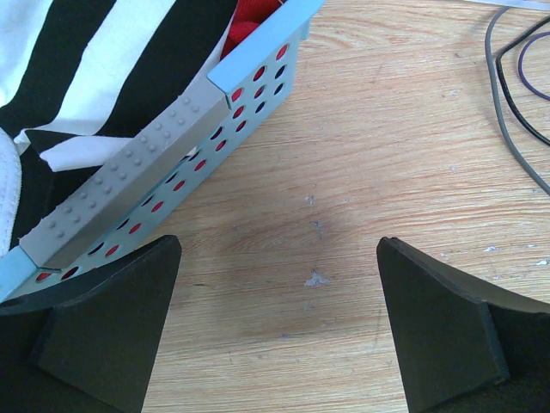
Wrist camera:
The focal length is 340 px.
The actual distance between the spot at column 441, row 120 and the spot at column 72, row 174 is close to nineteen centimetres.
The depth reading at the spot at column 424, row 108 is twenty centimetres.
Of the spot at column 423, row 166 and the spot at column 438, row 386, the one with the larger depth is the spot at column 423, row 166.
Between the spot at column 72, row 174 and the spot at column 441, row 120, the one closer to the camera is the spot at column 72, row 174.
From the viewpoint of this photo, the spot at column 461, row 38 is twenty-one centimetres away.
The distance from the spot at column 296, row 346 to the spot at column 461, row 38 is twenty-one centimetres.
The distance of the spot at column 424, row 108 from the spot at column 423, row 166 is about four centimetres.
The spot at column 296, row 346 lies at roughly seventeen centimetres from the camera.
